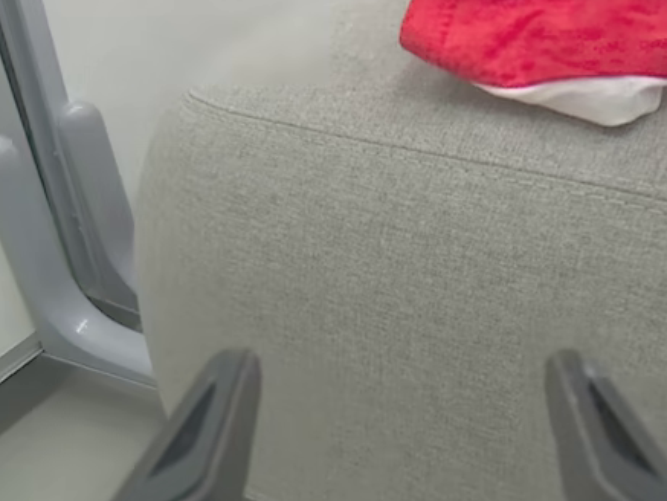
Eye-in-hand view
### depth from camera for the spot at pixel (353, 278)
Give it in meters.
The spot at pixel (353, 278) lies at roughly 0.305 meters from the camera.

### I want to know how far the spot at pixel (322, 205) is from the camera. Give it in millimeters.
The z-distance from the camera to the spot at pixel (322, 205) is 311 millimeters.

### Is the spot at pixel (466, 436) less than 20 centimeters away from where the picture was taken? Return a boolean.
false

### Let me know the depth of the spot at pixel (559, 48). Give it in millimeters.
Measured from the camera, the spot at pixel (559, 48) is 263 millimeters away.

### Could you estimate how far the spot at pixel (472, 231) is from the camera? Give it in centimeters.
The distance between the lens and the spot at pixel (472, 231) is 27.3 centimeters.

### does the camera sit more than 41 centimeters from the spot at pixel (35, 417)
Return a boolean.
true

